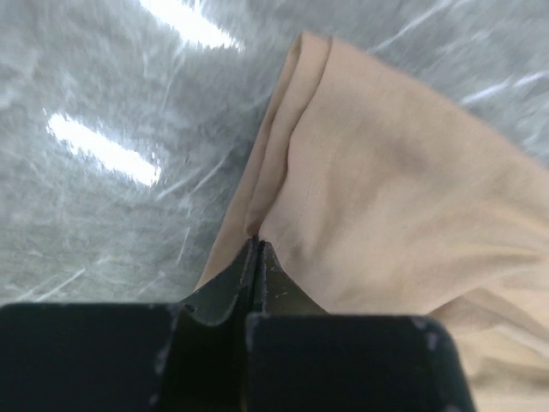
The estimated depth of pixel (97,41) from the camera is 124 mm.
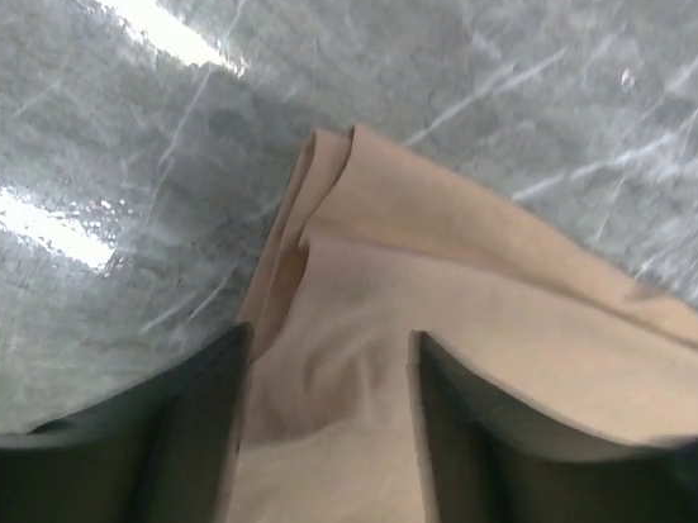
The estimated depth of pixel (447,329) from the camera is 208 mm.
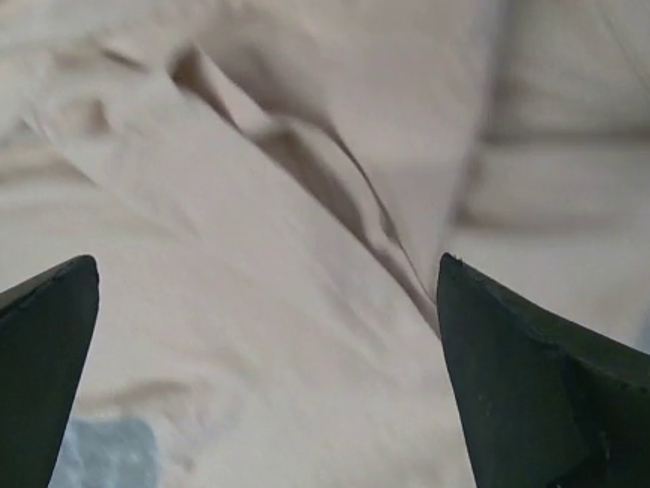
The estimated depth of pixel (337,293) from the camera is 266 mm.
